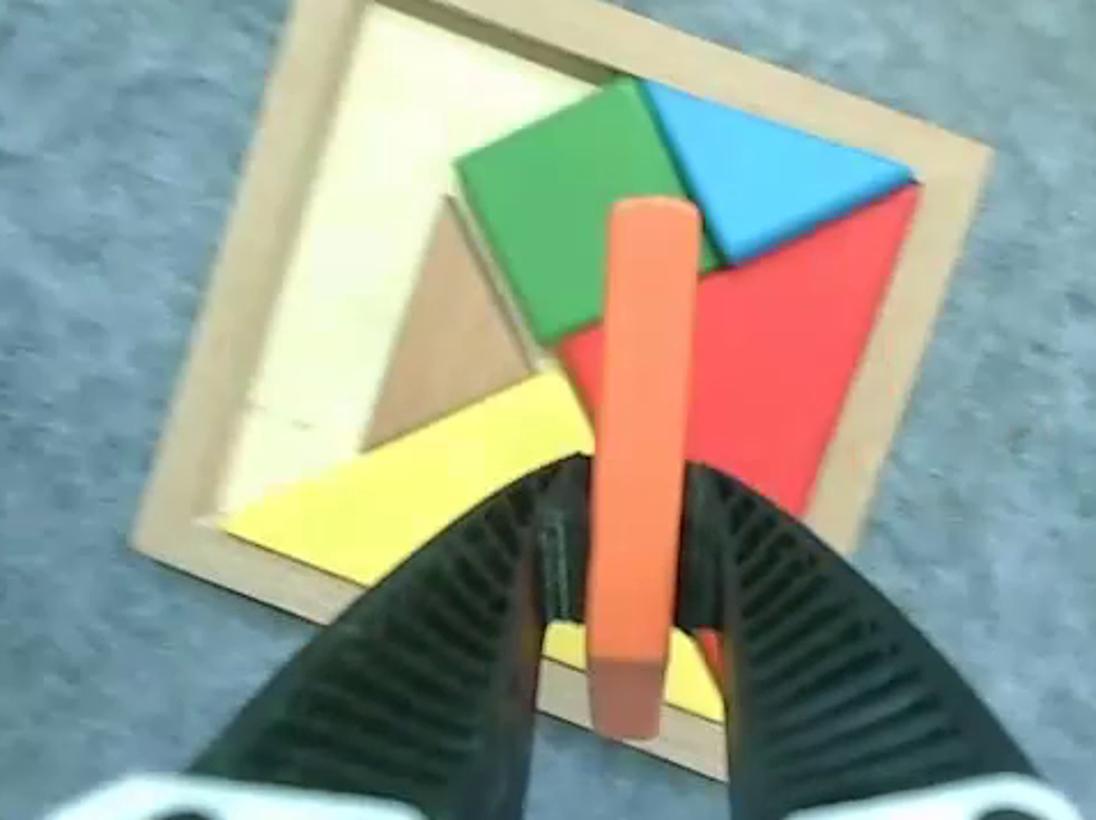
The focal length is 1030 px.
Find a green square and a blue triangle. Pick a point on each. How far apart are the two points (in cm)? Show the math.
Green square: at (543, 184), depth ≈ 17.6 cm
Blue triangle: at (768, 180), depth ≈ 17.5 cm
Offset across the image ≈ 3.8 cm
Depth offset = 17.6 - 17.5 = 0.1 cm
Distance = √(offset across the image² + depth offset²) = √(3.8² + 0.1²) = 3.8 cm
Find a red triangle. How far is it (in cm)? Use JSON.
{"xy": [784, 322], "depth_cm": 17.7}
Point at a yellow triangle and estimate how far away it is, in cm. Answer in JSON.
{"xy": [350, 522], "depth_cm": 18.2}
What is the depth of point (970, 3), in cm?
18.2
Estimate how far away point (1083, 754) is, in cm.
18.7
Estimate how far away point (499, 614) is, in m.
0.10
